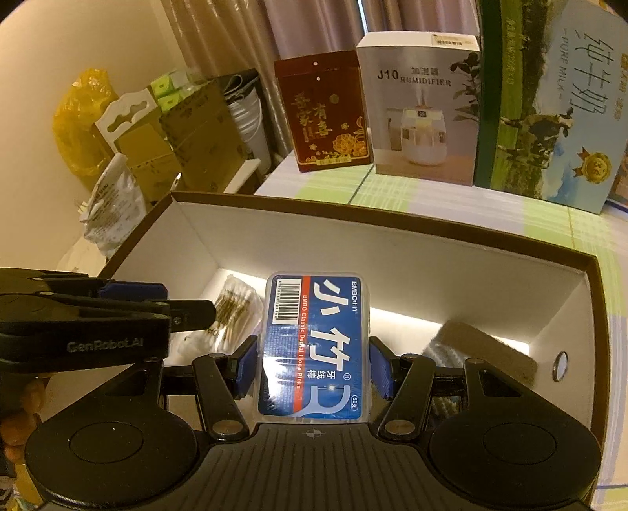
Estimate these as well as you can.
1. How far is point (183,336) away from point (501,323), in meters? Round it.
0.30 metres.
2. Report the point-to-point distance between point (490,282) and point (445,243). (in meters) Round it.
0.04 metres.
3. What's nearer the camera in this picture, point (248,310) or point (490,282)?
Point (490,282).
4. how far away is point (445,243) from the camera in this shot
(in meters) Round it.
0.16 metres.
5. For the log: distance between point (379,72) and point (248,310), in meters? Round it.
0.29 metres.
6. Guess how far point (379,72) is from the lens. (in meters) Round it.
0.26 metres.
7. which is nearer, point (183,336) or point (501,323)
Point (501,323).
